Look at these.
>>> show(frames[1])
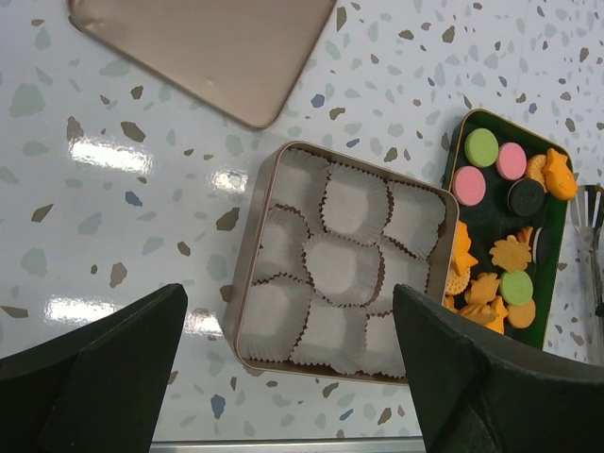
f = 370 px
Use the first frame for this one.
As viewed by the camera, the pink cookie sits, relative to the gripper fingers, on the right.
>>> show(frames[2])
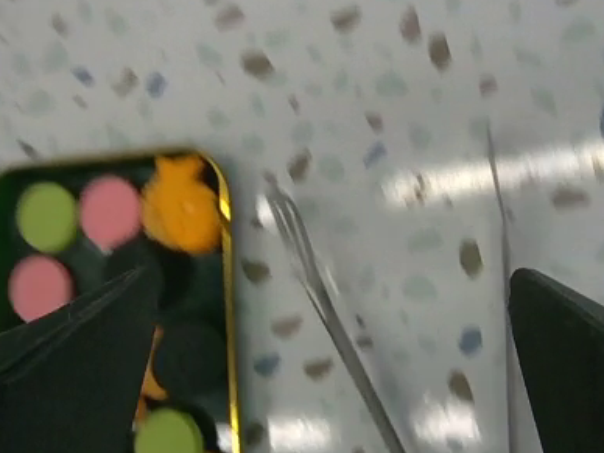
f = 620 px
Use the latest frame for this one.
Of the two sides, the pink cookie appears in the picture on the left.
